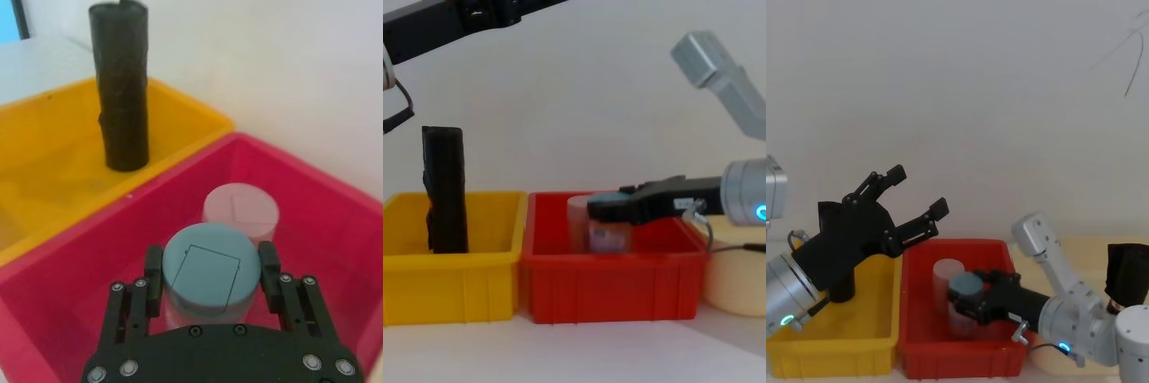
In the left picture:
depth check: the grey-lidded cylinder at (x=207, y=269) vs the red bin at (x=330, y=205), which is farther Answer: The red bin.
Does the plain black roll at (x=123, y=84) stretch wider than 2 centimetres? Answer: Yes.
Camera-to-pale pink cylinder at (x=239, y=215) range? Answer: Estimated at 21.5 centimetres.
